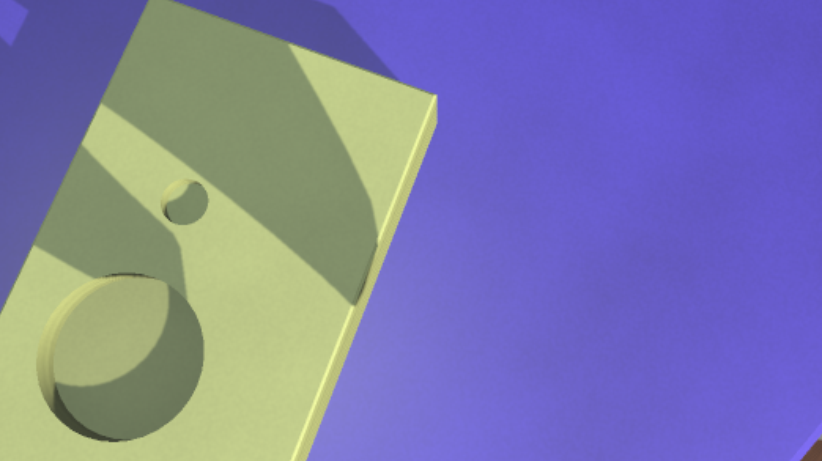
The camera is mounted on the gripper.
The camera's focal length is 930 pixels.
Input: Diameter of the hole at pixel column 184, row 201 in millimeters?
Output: 8
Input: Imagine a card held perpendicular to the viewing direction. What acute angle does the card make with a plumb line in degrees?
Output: 80
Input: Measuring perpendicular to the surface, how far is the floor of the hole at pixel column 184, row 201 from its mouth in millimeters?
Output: 4
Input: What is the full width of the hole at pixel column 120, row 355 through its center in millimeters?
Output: 27
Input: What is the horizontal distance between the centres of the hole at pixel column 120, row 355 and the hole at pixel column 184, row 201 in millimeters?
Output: 27
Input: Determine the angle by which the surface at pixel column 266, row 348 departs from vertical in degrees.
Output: 90
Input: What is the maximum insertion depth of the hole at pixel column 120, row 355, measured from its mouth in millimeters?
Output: 7
